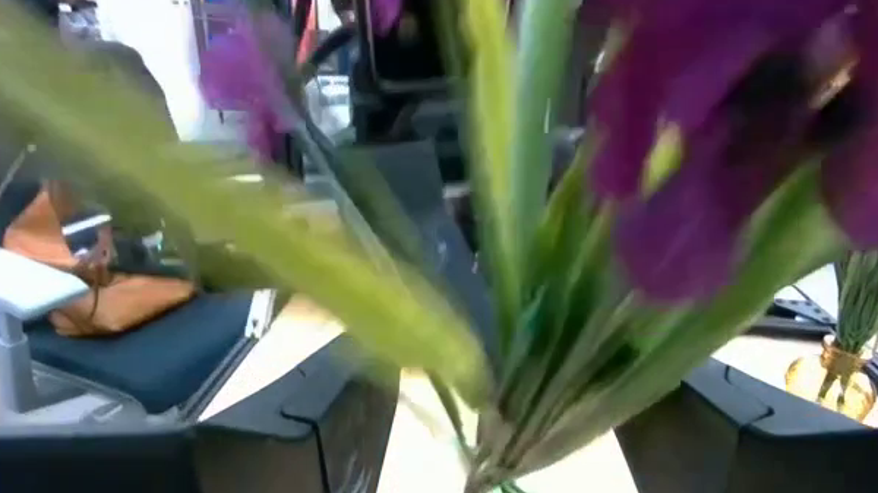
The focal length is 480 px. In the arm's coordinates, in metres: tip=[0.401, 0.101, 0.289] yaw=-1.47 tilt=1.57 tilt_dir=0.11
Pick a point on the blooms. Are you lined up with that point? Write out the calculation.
Blooms: at (739, 113)
Where the gripper would land if lowered vertically: below the picture
Gap right in the picture ≈ 0.015 m
Gap up in the picture ≈ -0.048 m, after correcting for the viewing angle (in raw pixels, the point is above the landing spot)
Picture right, in the arm's axes = (cos(yaw), sin(yaw)) = (cos(-1.47), sin(-1.47)) = (0.101, -0.995)
Picture up, in the arm's axes = (-sin(yaw), cos(yaw)) = (0.995, 0.101)
Move = gap right · picture right + gap up · picture up = 0.015 · (0.101, -0.995) + (-0.048) · (0.995, 0.101) = (-0.046, -0.020) m
New position = tip + move = (0.401, 0.101) + (-0.046, -0.020) = (0.355, 0.081) m
Distance to move = √((-0.046)² + (-0.020)²) = 0.050 m
Lined up (within 0.02 m)? 0.050 ≥ 0.02, so no
